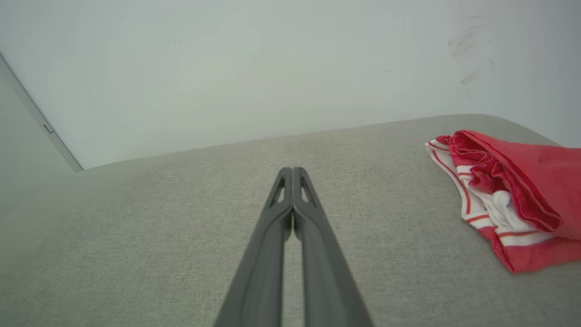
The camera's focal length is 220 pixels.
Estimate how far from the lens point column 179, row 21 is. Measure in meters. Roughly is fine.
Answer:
Around 0.59 meters.
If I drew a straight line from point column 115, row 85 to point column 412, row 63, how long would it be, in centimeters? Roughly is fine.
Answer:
Around 90 centimeters.
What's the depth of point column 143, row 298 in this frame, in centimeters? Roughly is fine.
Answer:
Around 22 centimeters.
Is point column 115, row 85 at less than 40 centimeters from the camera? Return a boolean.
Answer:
False
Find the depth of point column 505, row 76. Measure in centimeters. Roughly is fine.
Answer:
Around 55 centimeters.
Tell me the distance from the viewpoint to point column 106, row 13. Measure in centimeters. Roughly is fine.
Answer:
Around 60 centimeters.
